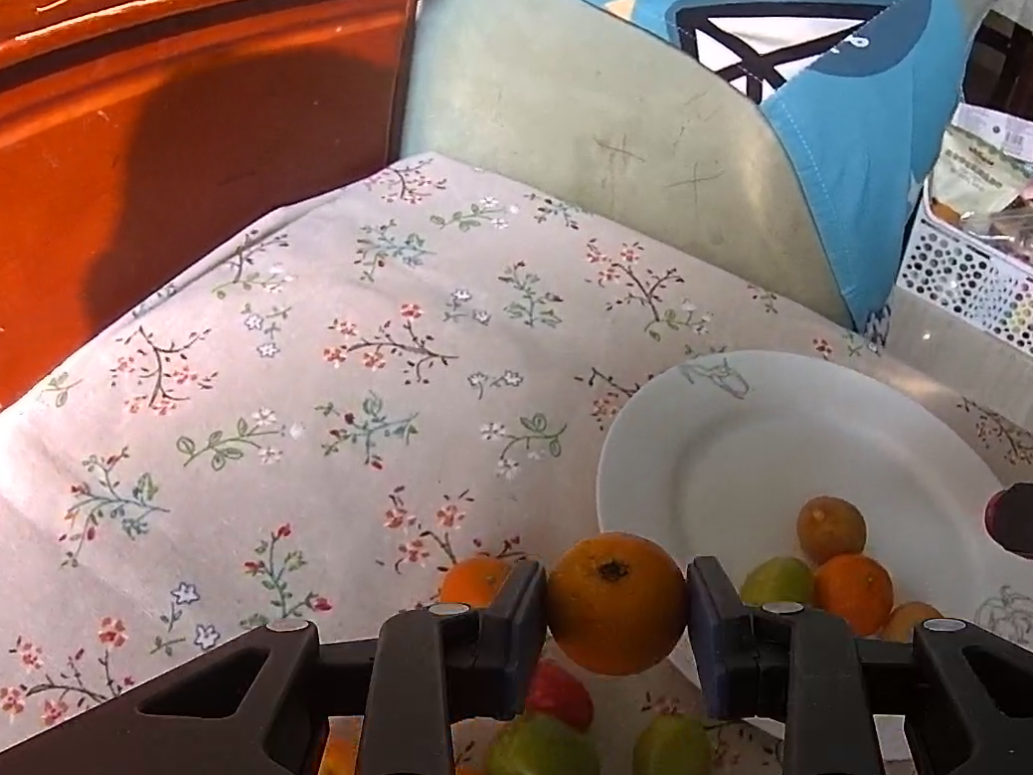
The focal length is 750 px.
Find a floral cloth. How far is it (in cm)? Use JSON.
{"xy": [274, 388], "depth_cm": 29.5}
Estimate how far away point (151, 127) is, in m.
0.270
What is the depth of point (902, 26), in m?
0.326
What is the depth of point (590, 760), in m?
0.193
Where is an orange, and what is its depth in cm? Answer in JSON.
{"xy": [615, 602], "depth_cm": 13.8}
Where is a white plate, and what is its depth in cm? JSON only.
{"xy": [781, 426], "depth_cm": 34.2}
